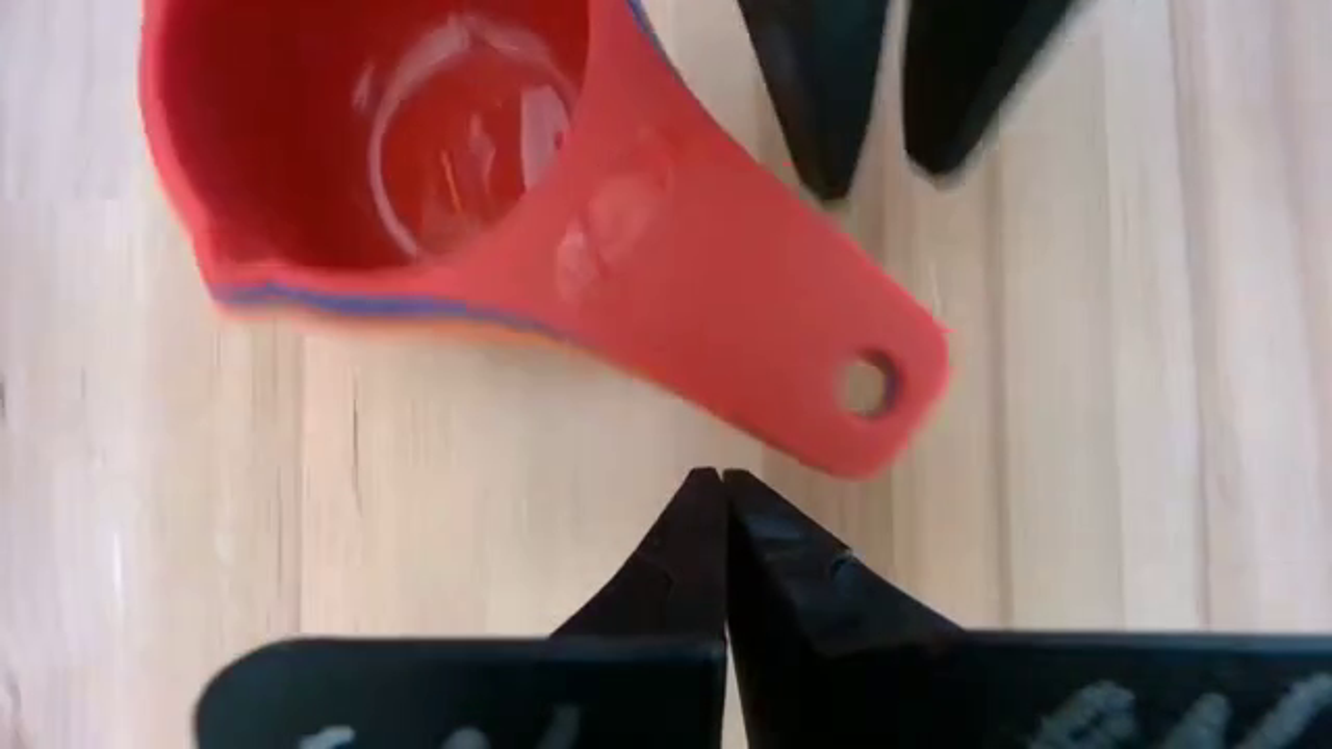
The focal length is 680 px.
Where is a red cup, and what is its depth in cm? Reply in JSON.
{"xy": [442, 159], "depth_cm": 15.9}
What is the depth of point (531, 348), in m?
0.158
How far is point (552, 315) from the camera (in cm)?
9.8
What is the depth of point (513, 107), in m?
0.159
